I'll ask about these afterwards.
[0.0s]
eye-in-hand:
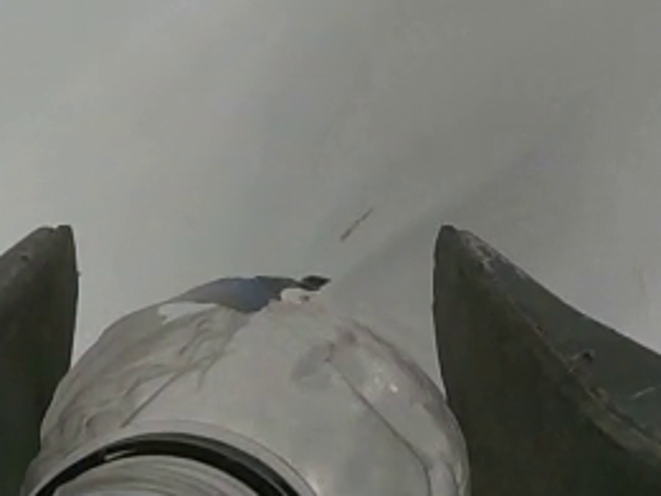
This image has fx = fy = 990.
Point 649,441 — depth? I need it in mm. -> approx. 76 millimeters
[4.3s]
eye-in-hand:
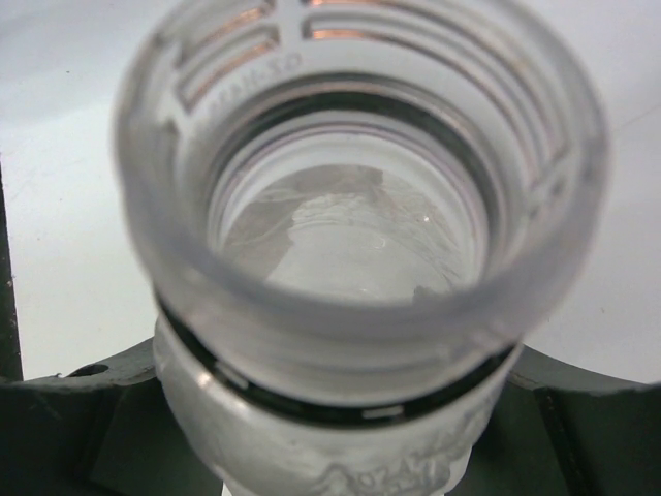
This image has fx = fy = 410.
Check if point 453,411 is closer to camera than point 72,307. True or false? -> true
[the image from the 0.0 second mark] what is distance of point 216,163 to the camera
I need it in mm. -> approx. 246 millimeters
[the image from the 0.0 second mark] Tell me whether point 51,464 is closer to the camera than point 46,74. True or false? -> true
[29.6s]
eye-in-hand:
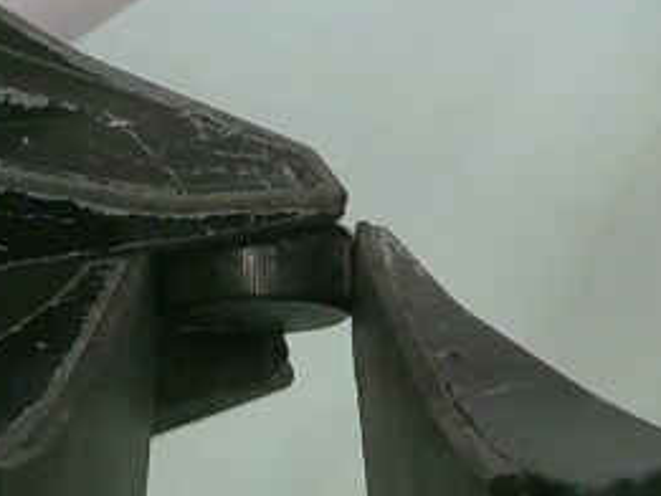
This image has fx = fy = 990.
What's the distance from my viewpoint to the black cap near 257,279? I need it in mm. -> approx. 139 millimeters
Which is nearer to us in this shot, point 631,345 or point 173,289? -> point 173,289
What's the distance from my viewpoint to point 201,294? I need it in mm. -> approx. 138 millimeters
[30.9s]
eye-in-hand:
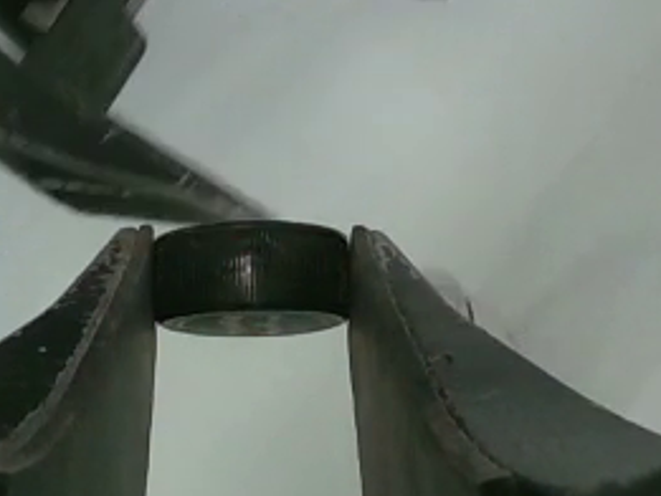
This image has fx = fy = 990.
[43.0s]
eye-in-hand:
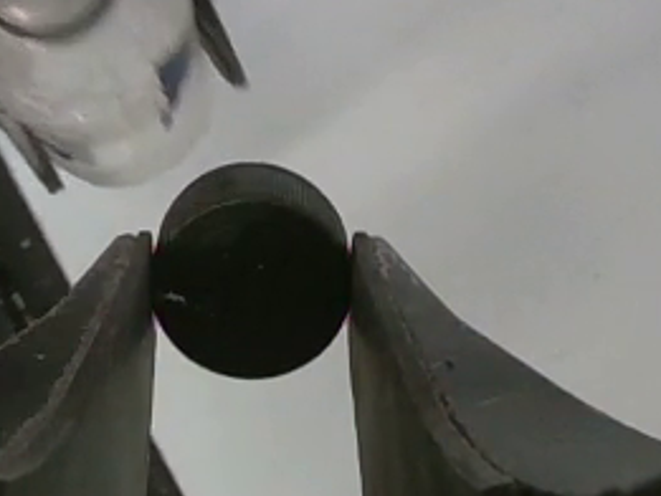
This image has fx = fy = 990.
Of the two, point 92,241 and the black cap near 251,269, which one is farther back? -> point 92,241
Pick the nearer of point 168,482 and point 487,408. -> point 487,408
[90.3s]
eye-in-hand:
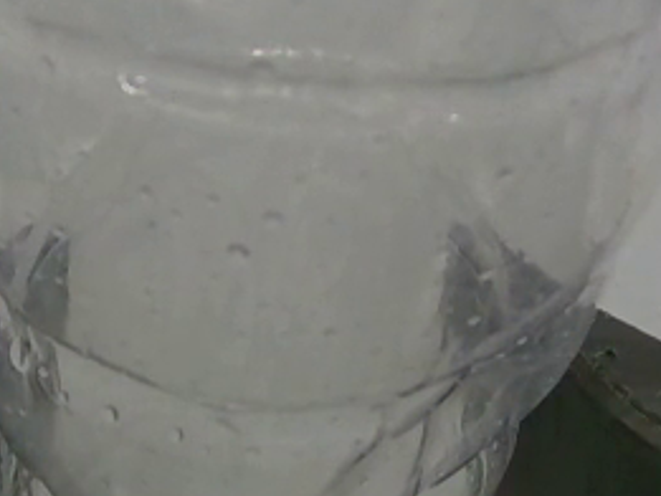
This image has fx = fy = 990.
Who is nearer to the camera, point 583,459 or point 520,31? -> point 583,459
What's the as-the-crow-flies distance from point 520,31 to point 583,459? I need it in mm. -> approx. 241 millimeters
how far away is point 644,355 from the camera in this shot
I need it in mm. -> approx. 101 millimeters
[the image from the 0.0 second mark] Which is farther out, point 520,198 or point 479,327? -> point 520,198
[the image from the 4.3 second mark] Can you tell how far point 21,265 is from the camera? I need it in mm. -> approx. 232 millimeters
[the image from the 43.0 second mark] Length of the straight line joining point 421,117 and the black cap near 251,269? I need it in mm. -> approx. 345 millimeters
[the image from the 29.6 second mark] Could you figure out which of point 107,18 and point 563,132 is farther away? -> point 107,18
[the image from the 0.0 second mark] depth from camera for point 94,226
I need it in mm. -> approx. 245 millimeters
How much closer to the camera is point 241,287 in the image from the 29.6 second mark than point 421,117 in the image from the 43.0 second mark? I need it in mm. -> 340 millimeters
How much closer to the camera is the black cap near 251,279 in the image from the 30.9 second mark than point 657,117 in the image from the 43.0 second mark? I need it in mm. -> 316 millimeters
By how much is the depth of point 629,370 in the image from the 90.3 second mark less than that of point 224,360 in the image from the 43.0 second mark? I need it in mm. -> 53 millimeters
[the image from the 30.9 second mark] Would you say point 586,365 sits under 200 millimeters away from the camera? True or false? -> false
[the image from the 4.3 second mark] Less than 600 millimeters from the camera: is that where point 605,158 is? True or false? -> true
